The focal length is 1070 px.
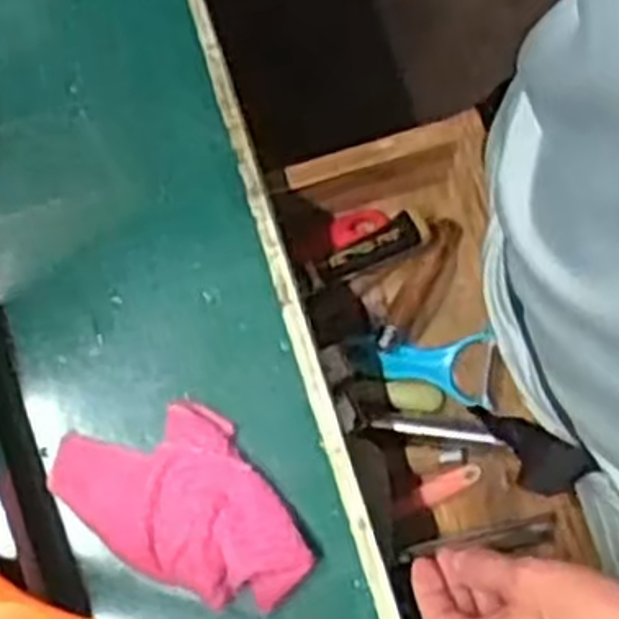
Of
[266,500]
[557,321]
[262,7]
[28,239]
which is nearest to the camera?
[557,321]

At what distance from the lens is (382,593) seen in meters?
0.636

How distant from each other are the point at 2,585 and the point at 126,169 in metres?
0.303

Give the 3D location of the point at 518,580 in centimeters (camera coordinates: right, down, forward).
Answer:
(10.7, 13.9, 55.4)

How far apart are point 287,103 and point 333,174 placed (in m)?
0.775

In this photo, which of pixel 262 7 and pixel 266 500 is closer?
pixel 266 500

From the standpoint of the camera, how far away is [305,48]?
1536mm

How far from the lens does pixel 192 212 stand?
28.01 inches

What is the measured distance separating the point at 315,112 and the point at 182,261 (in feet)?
2.927

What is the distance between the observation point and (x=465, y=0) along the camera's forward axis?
1.599m

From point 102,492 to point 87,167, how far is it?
21.6cm

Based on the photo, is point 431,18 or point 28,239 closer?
point 28,239

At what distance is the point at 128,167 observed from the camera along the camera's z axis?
28.18 inches

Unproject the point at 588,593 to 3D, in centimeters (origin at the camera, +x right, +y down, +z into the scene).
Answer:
(14.0, 14.2, 54.0)

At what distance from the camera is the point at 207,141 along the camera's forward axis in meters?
0.732

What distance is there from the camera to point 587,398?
0.434 m

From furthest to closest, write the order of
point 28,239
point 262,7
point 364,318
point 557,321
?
point 262,7, point 364,318, point 28,239, point 557,321

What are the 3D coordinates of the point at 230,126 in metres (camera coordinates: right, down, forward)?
(-0.052, -0.120, 0.707)

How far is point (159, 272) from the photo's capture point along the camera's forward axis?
2.255 ft

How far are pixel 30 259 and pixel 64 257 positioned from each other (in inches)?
0.87

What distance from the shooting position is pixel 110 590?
723mm

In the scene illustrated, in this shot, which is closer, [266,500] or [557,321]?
[557,321]

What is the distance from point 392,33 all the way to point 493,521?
957 mm
